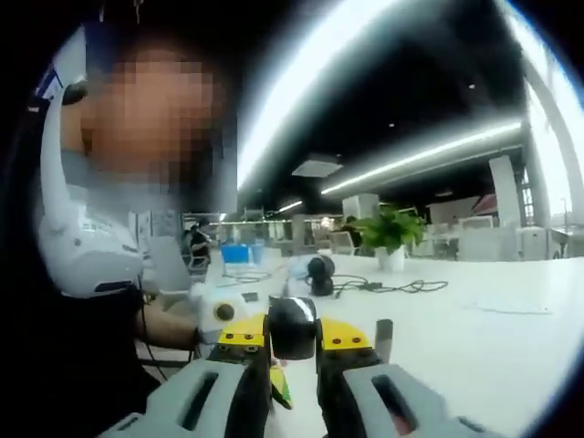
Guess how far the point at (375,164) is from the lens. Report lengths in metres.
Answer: roughly 4.02 m
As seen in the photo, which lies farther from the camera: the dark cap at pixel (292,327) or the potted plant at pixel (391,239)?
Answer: the potted plant
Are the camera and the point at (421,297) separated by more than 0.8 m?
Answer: no
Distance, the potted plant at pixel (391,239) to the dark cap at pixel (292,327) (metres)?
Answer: roughly 0.82 m
